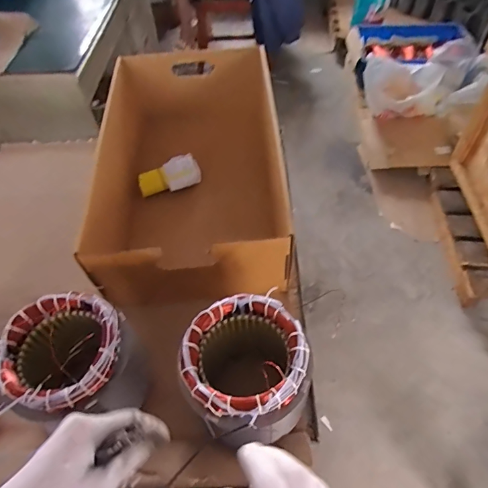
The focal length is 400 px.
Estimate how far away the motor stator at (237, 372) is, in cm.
48.9
